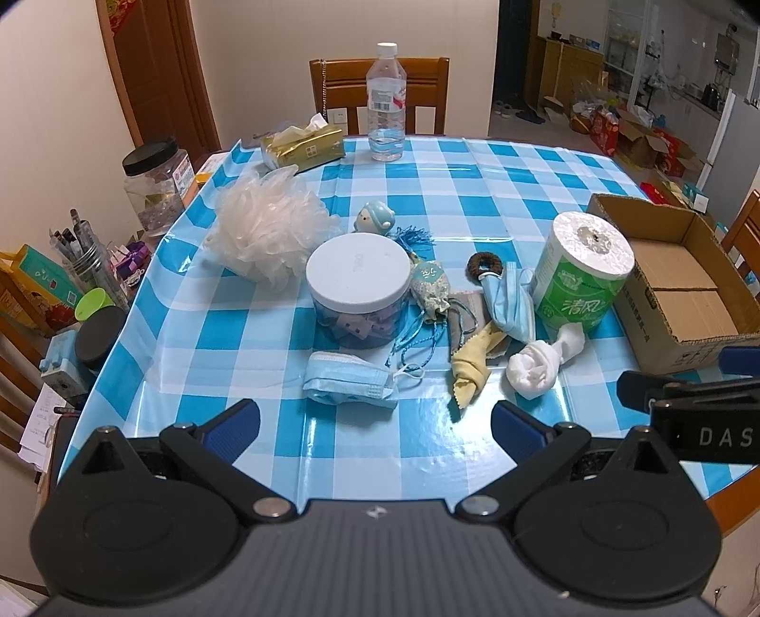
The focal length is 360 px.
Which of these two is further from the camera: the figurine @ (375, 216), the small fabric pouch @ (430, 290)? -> Probably the figurine.
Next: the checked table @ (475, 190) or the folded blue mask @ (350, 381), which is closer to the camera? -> Closer: the folded blue mask
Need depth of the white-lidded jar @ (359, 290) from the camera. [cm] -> The camera is 31.0 cm from the white-lidded jar @ (359, 290).
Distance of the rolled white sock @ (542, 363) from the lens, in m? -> It's about 0.296 m away.
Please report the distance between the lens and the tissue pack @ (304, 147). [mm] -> It's about 560 mm away.
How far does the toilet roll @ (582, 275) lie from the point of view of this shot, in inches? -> The depth is 11.6 in.
